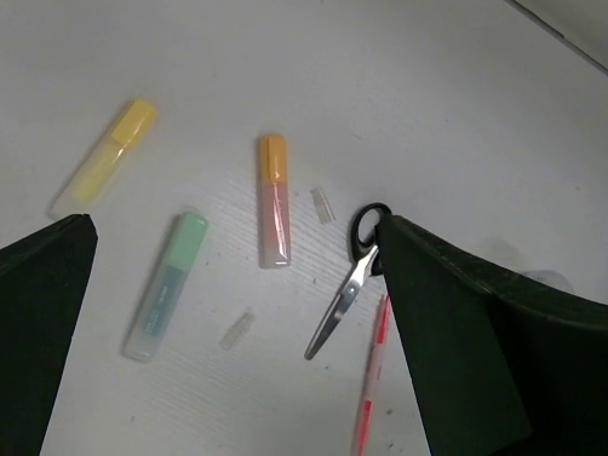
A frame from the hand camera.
The real-world width of the green highlighter at (190, 229) is close to 2.3 cm.
The real-world length of the green highlighter at (190, 229) comes to approximately 12.0 cm.
The direct distance between the yellow highlighter at (122, 136) and the scissors at (365, 249) works out to 23.7 cm.
In camera coordinates, the yellow highlighter at (122, 136) has a depth of 38.5 cm.
